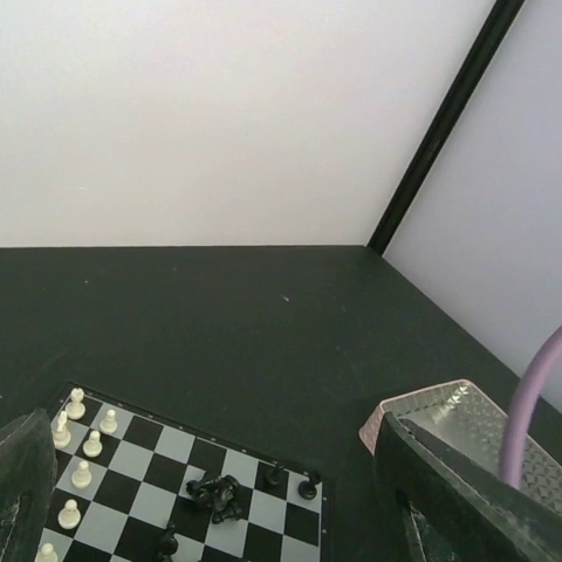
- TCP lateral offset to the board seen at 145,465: left 6.3 cm
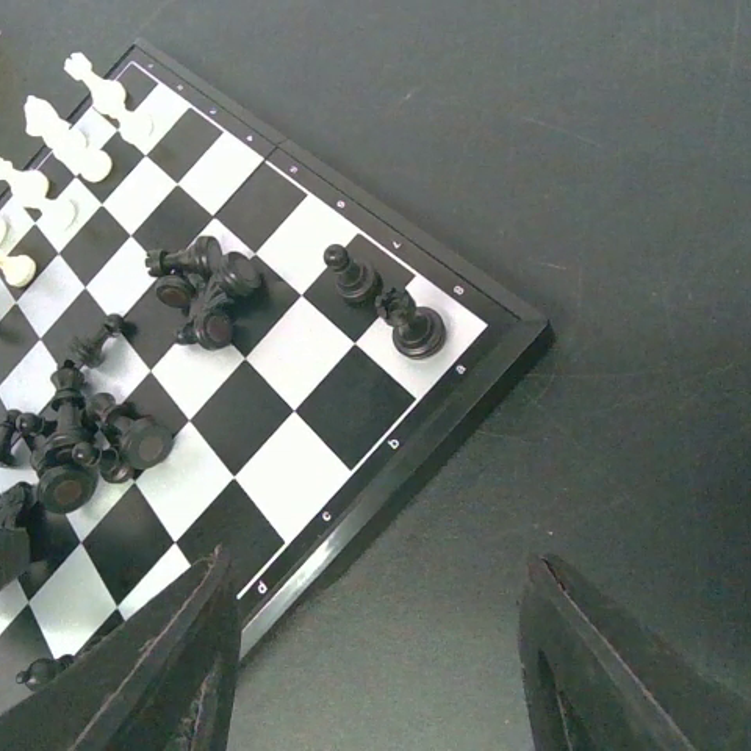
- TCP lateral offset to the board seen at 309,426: left 2.2 cm
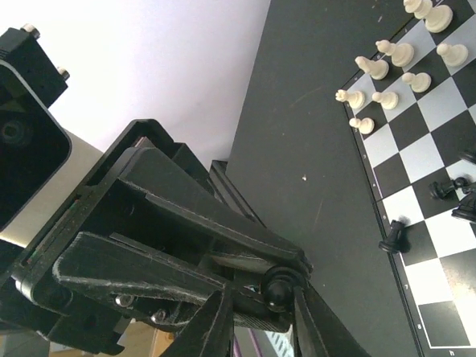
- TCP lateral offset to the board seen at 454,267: right 14.5 cm
